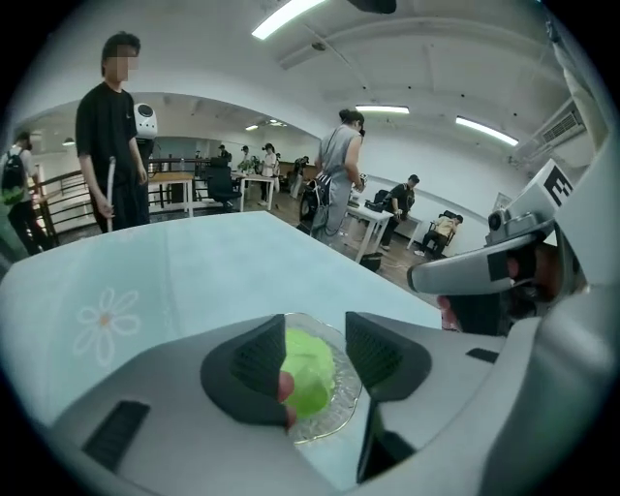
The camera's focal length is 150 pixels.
1. How far away does the surface at 200,263 sit from the point where this was shot in centimeters?
28 cm
2. Measure the straight-line distance from the surface at 221,172 to the surface at 356,244. Use centimeters.
264 cm
3. does the camera sit more than 800 cm from the surface at 374,199
no
4. Based on this photo, what's the distance between the surface at 200,263 and the surface at 420,234 in centimeters?
443 cm
5. Need depth of the surface at 356,244 from the camera. Use centimeters.
254 cm
6. Which is the far one, the surface at 221,172 or the surface at 420,234?
the surface at 420,234
7. Given the surface at 217,278 and the surface at 304,319, return the one farther from the camera.
the surface at 217,278
8. What is the direct line distance between the surface at 374,199 and the surface at 217,278 in centimeters?
445 cm
